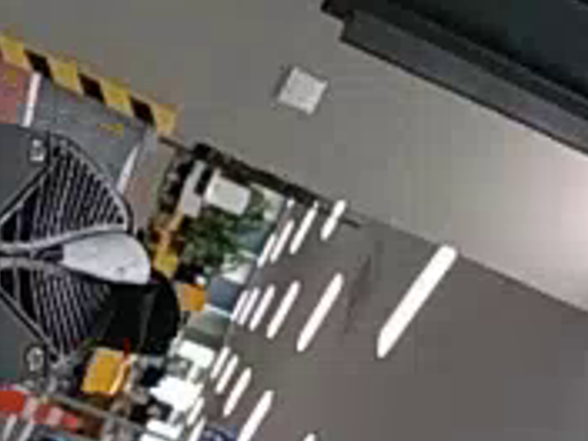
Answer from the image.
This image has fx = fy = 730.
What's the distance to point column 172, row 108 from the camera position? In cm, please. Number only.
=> 258.1
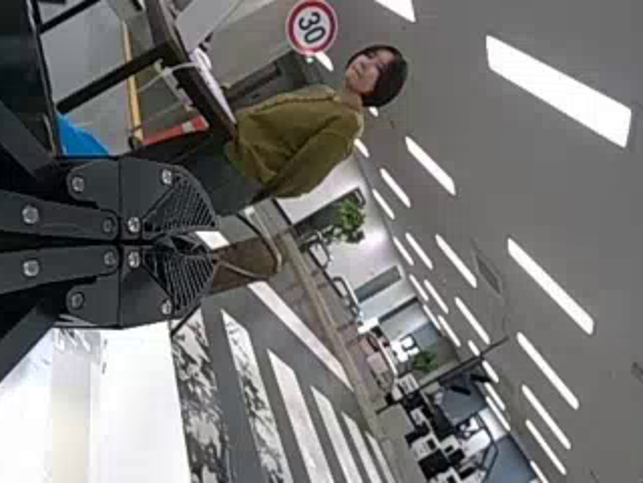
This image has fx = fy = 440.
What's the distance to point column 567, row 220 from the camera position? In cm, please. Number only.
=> 342.0
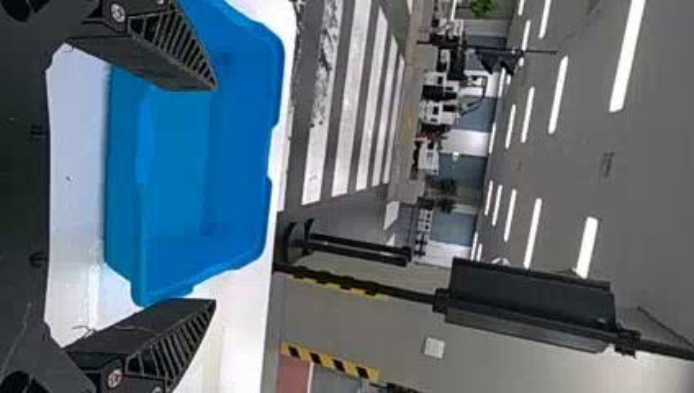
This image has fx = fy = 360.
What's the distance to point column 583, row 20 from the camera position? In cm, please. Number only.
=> 528.1
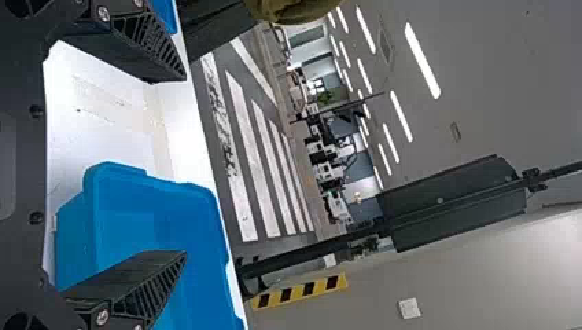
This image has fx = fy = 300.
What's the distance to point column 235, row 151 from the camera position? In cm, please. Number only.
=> 321.2
